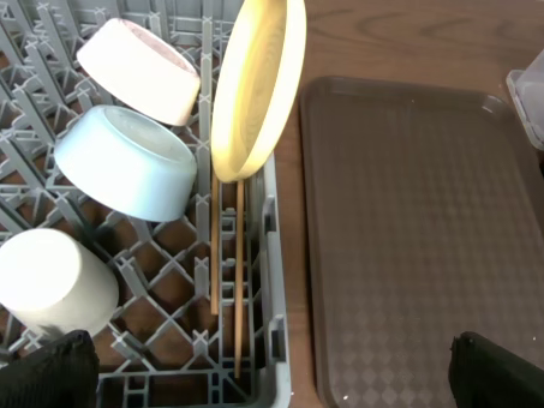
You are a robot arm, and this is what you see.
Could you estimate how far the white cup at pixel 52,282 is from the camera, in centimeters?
25.5 centimeters, roughly.
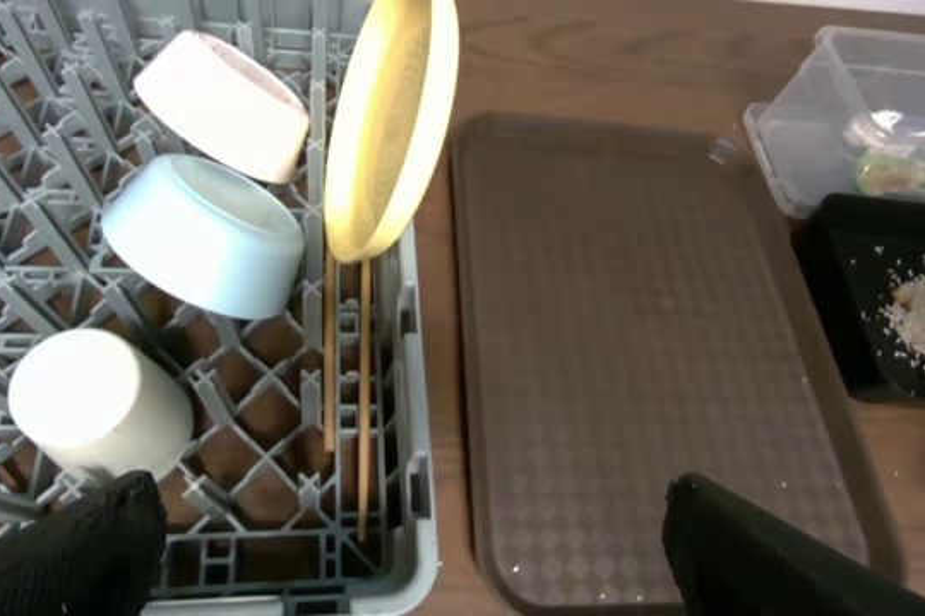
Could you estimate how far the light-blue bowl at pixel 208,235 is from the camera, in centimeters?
29.1 centimeters, roughly.
